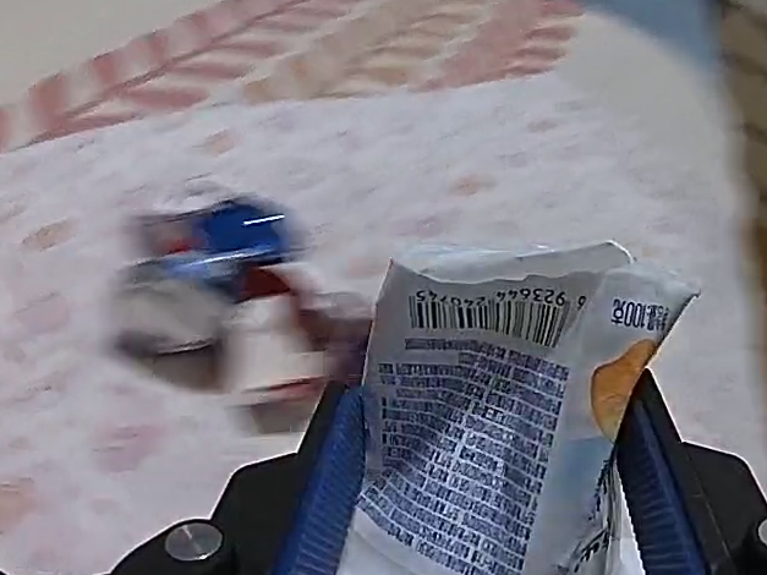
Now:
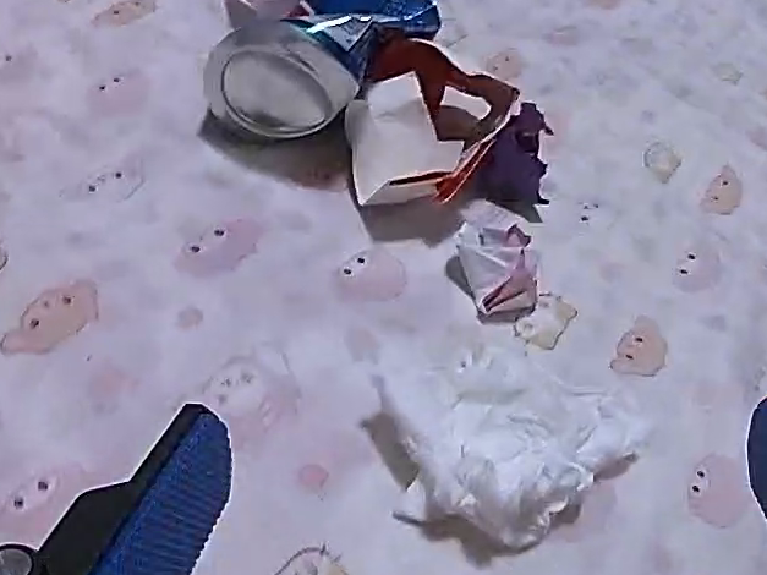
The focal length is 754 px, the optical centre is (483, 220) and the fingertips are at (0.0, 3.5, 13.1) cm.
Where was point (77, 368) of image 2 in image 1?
[22, 545]
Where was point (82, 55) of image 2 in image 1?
[14, 278]
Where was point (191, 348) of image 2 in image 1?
[105, 529]
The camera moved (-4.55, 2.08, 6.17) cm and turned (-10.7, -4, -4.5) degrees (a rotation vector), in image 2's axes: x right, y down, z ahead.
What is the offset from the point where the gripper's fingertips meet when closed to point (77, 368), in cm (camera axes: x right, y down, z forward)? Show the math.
Match in image 1: (22, 545)
Lens distortion: too large to triangulate
Depth by eye ≈ 18.4 cm
Right of the camera ≈ -11.2 cm
Down from the camera ≈ 4.1 cm
Offset = (right, down, depth) − fingertips = (-11.2, 4.1, 18.4) − (0.0, 3.5, 13.1) = (-11.2, 0.6, 5.3) cm
Between the fingers? no
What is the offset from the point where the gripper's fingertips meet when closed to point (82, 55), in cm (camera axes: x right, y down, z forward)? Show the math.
Match in image 1: (14, 278)
Lens distortion: too large to triangulate
Depth by eye ≈ 29.9 cm
Right of the camera ≈ -18.0 cm
Down from the camera ≈ -7.4 cm
Offset = (right, down, depth) − fingertips = (-18.0, -7.4, 29.9) − (0.0, 3.5, 13.1) = (-18.0, -10.9, 16.8) cm
Between the fingers? no
